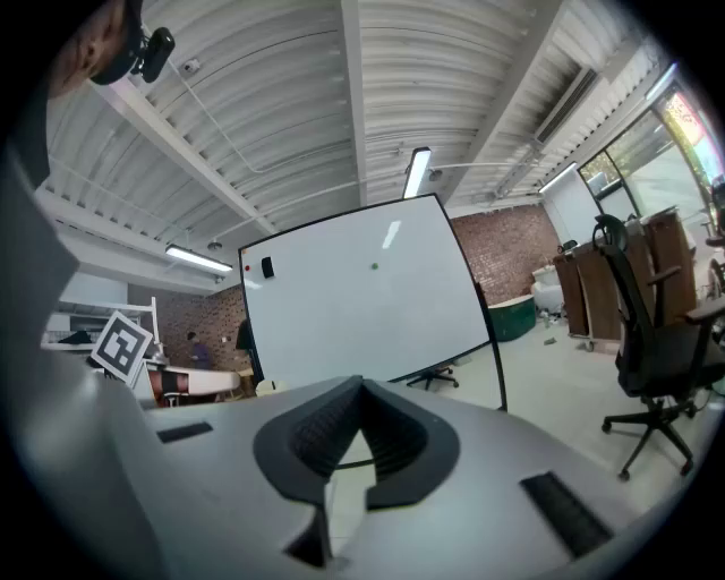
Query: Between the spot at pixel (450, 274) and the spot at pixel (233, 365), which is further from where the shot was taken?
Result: the spot at pixel (233, 365)
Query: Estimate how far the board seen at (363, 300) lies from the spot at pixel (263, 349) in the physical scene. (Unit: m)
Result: ~0.580 m
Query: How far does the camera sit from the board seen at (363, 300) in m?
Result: ~0.824 m
